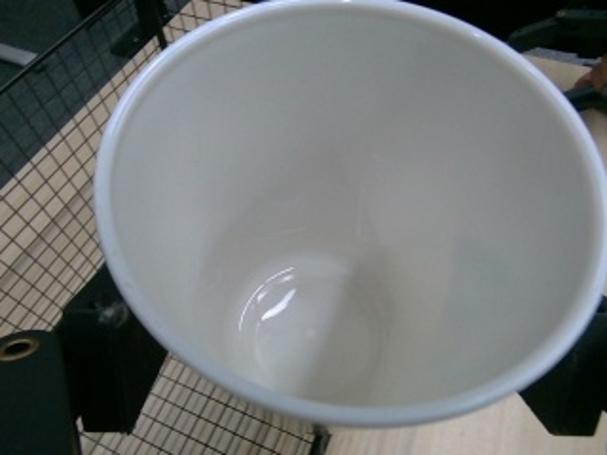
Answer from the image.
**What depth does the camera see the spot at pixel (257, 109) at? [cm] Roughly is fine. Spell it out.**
eight centimetres

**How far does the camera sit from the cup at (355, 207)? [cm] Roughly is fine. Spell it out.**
eleven centimetres

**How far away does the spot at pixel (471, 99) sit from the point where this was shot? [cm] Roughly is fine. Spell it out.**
seven centimetres

